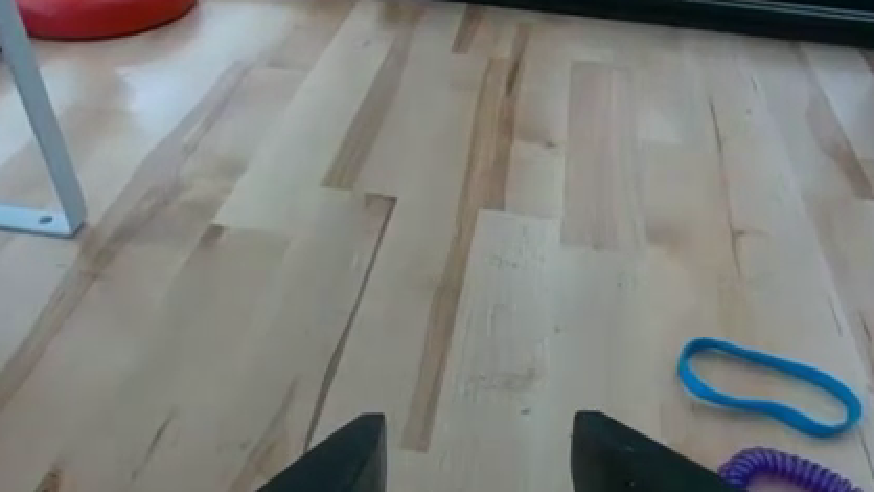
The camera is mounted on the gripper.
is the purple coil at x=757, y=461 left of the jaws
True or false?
false

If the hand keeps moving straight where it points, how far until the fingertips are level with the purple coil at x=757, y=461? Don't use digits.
five inches

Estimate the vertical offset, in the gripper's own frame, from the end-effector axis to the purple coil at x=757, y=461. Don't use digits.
down: three inches

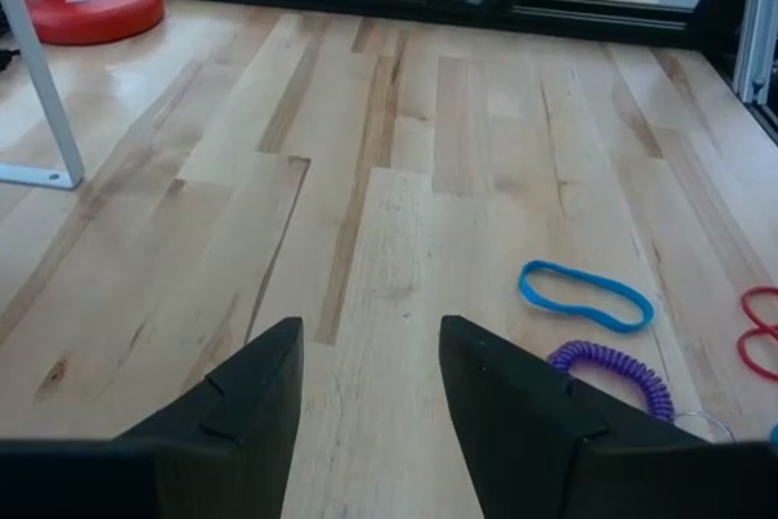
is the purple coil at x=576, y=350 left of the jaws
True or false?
false

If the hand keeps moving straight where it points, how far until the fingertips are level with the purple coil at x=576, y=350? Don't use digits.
five inches

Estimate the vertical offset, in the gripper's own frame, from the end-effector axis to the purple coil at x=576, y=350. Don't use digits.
down: three inches

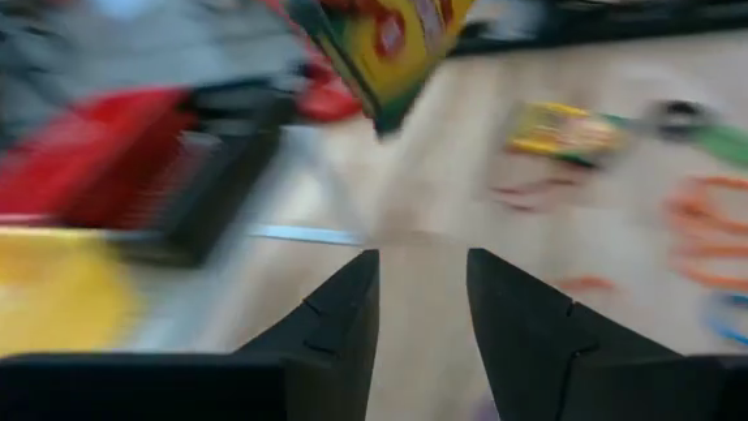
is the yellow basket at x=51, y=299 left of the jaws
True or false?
true

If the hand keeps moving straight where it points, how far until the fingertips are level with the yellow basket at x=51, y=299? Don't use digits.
three inches

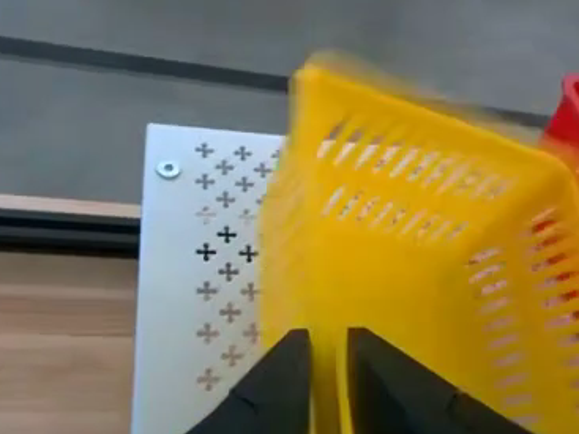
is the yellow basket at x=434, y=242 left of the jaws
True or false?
false

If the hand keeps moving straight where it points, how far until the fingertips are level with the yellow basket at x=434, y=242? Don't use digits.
three inches

